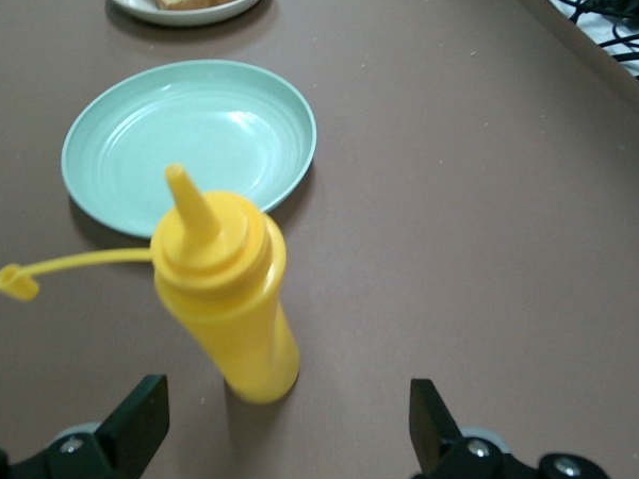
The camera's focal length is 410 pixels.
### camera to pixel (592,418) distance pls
Approx. 0.243 meters.

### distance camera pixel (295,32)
Approx. 0.459 meters.

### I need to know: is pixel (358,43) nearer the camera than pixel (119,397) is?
No.

